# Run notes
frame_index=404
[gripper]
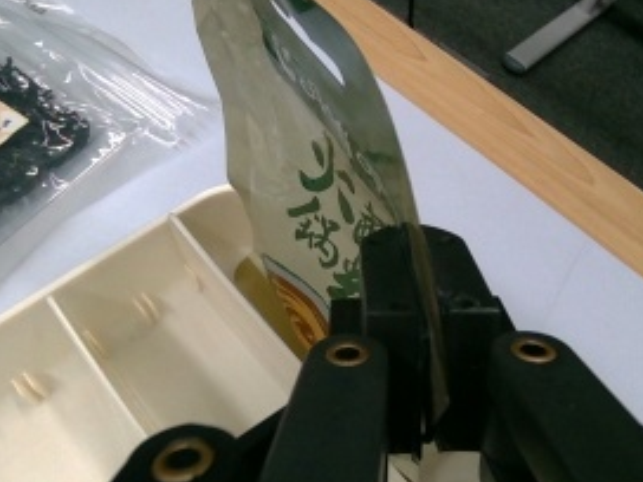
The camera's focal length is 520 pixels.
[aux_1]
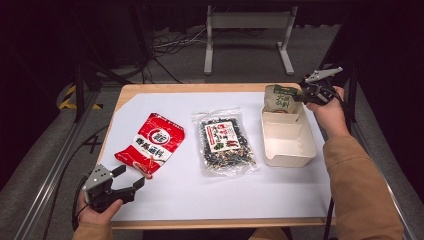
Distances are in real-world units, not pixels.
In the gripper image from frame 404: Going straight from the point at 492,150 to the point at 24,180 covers 26.1 centimetres.
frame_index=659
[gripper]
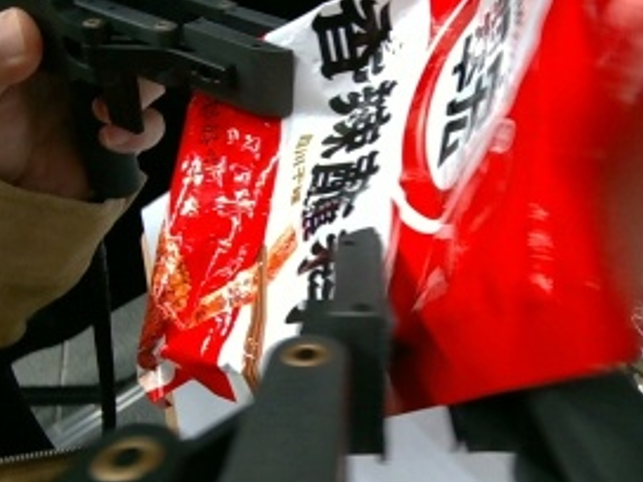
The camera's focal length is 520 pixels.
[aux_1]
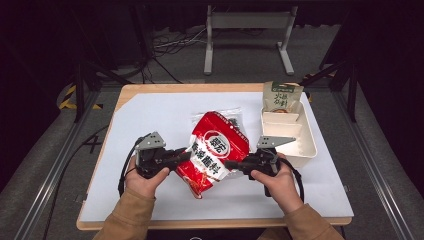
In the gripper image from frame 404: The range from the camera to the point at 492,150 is 32.3 centimetres.
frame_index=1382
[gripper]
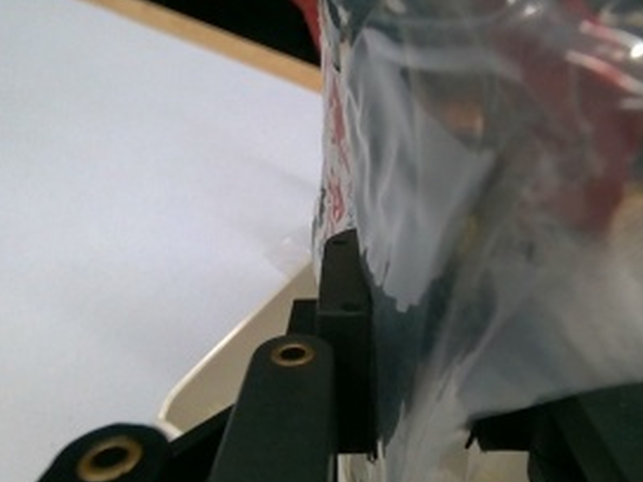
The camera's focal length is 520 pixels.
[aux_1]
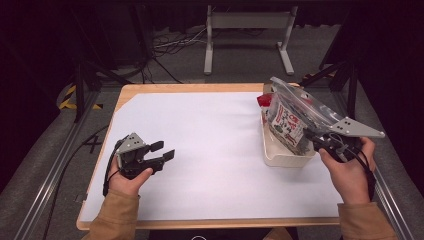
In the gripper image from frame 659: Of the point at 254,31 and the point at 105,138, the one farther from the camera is the point at 105,138.
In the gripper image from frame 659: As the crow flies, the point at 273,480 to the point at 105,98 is 20.8 centimetres.
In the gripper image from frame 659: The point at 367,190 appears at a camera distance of 14.1 centimetres.
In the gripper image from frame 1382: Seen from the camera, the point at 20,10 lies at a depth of 57.0 centimetres.
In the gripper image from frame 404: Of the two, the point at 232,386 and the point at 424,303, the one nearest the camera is the point at 424,303.
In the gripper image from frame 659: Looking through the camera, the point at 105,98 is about 22.3 centimetres away.
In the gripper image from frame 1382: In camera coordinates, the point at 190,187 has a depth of 39.5 centimetres.
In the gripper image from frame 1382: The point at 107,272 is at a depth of 33.4 centimetres.
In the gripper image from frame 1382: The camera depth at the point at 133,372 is 28.8 centimetres.
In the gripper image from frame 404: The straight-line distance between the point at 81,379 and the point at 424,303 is 18.3 centimetres.
